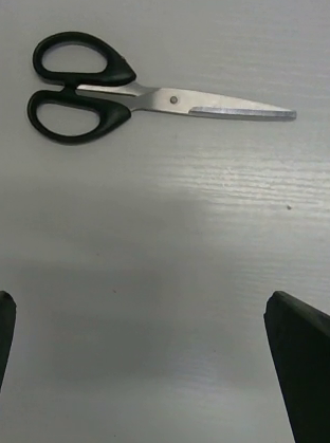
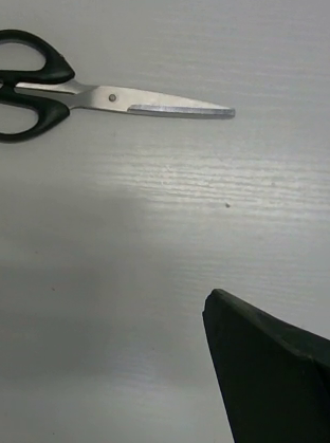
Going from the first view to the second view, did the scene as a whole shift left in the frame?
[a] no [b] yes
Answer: [b] yes
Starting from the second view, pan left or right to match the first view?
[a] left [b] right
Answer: [a] left
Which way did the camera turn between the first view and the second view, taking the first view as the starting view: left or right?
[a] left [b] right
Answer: [b] right
